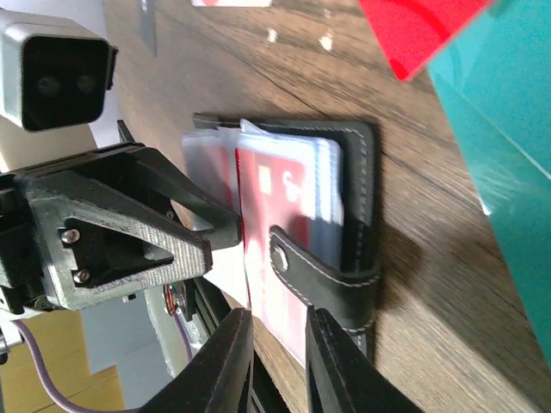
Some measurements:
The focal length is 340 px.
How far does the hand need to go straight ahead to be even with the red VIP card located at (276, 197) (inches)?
1.8

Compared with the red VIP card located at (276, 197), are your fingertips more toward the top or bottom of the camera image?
Bottom

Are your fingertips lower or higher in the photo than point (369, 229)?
Lower

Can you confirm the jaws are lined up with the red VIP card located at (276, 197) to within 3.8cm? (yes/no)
Yes

